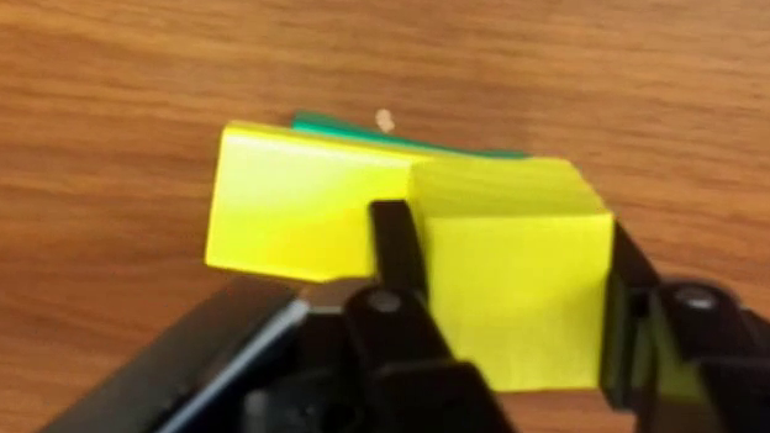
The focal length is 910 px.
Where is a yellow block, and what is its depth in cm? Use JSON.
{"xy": [512, 216], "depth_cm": 14.5}
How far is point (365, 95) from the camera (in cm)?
22.9
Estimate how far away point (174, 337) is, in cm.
11.6
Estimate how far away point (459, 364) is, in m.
0.104
